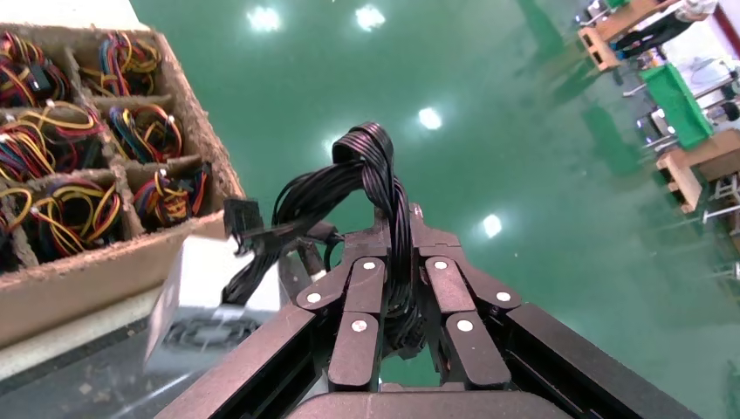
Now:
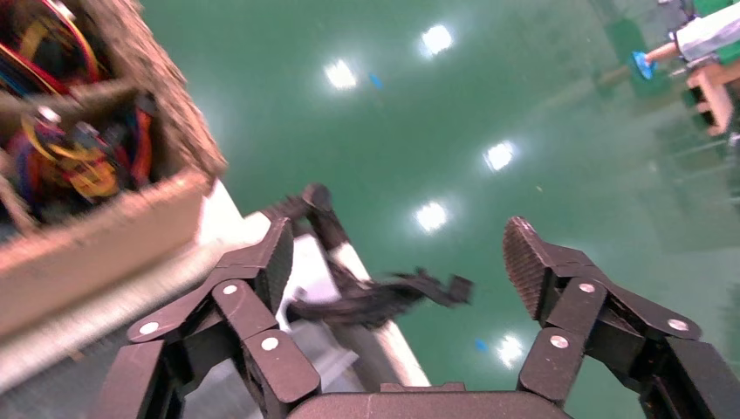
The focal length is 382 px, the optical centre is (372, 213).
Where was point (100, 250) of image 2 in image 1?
[173, 249]
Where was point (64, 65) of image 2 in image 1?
[163, 147]
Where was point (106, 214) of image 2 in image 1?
[181, 227]
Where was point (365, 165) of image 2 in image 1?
[357, 226]
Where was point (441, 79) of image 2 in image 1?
[429, 155]
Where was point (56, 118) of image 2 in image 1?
[165, 173]
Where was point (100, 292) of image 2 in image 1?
[160, 283]
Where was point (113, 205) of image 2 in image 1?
[184, 223]
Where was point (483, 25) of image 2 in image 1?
[468, 111]
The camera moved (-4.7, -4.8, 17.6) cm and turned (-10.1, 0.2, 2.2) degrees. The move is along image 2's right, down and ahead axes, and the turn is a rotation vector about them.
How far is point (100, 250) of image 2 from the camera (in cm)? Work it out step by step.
In image 1: (173, 249)
Lens distortion: small
Without the rotation = (173, 249) rotated by (10.1, -0.2, -2.2) degrees = (172, 189)
Parallax in x = 172 − 100 = 72 px
Pixels from centre = 172 − 372 = -200 px
Depth = (focal length × move right − pixels from centre × move ahead) ÷ parallax = (382 × (-4.7) − (-200) × 17.6) ÷ 72 = (-1795.4 − (-3520)) ÷ 72 = 1724.6 ÷ 72 = 24.0 cm
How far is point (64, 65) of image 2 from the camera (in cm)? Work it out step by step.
In image 1: (163, 147)
Lens distortion: small
Without the rotation = (163, 147) rotated by (10.1, -0.2, -2.2) degrees = (148, 83)
Parallax in x = 148 − 64 = 84 px
Pixels from centre = 148 − 372 = -224 px
Depth = (focal length × move right − pixels from centre × move ahead) ÷ parallax = (382 × (-4.7) − (-224) × 17.6) ÷ 84 = (-1795.4 − (-3942.4)) ÷ 84 = 2147 ÷ 84 = 25.6 cm
